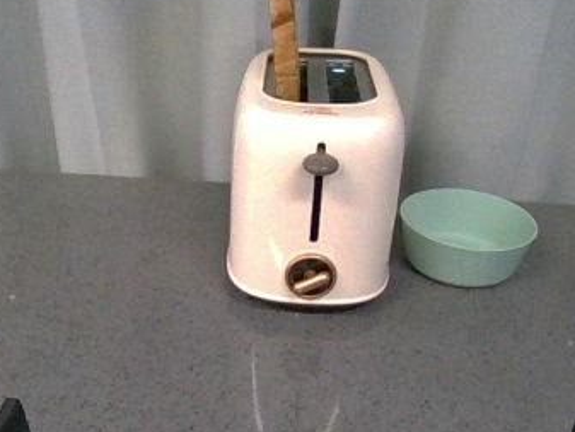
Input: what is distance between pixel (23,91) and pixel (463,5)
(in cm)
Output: Somewhere around 47.5 centimeters.
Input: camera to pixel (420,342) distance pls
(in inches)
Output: Depth: 20.9 inches.
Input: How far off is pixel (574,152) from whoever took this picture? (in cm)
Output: 76.8 centimeters or so.
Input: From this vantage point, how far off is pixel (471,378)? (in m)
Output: Close to 0.496 meters.
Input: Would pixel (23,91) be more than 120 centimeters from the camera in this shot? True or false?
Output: False.
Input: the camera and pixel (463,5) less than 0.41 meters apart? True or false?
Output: False.
